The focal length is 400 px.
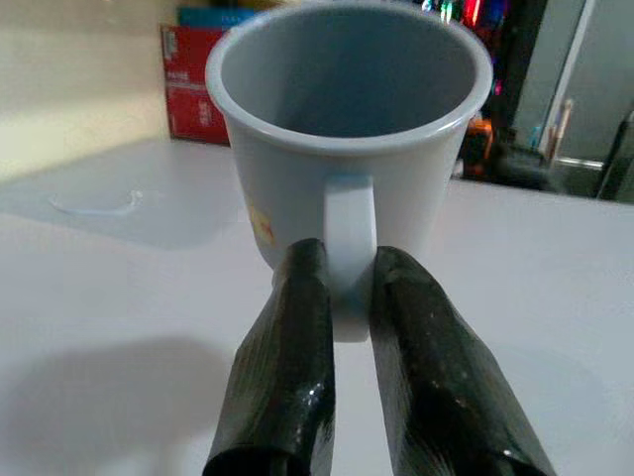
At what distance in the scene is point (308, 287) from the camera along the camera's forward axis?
2.86 inches

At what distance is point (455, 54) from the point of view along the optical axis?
12.4 centimetres

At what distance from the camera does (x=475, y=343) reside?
6.3 centimetres

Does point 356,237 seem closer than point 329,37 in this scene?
Yes

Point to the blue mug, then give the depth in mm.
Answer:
[347, 149], 92 mm

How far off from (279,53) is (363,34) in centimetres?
3.1

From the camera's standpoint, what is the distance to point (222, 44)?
0.395ft

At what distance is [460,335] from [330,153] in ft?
0.163

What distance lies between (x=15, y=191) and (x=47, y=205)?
0.255 feet

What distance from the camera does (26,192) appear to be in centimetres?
49.6

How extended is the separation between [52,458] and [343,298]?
187 millimetres

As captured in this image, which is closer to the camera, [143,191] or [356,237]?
[356,237]

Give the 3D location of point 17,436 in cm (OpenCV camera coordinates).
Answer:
(-14.7, 10.0, 19.9)

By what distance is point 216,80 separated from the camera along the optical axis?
0.361 ft

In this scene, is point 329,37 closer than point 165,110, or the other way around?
point 329,37

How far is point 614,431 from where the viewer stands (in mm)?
224

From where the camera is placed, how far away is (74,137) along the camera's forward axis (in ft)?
2.006

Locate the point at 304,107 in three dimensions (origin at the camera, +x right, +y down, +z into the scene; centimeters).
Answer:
(-0.5, -5.1, 16.2)
